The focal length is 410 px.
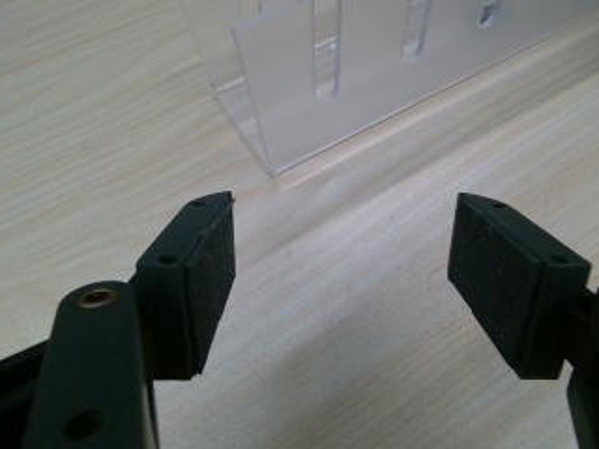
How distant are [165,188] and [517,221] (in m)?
0.14

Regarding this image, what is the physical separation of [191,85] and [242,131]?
0.151ft

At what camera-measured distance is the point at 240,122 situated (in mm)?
188

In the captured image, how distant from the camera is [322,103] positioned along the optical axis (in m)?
0.15

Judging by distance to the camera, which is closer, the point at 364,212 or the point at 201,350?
the point at 201,350

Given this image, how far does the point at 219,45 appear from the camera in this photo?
0.612 feet

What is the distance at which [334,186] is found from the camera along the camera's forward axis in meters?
0.17

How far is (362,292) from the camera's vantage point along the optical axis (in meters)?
0.14

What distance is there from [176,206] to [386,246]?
0.282 feet

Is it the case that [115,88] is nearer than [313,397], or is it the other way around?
[313,397]

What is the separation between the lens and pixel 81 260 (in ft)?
0.53

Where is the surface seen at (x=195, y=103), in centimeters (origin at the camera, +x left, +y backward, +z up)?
(5.0, -20.1, 5.9)

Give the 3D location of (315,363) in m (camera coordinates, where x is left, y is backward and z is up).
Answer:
(-0.005, -0.130, -0.045)

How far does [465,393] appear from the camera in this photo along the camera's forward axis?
0.394 feet

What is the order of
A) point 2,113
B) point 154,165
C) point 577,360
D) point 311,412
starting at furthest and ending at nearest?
point 2,113, point 154,165, point 311,412, point 577,360

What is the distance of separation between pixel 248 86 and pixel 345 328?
0.09 meters

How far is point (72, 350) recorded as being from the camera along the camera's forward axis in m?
0.06

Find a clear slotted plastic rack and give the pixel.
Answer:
(362, 64)
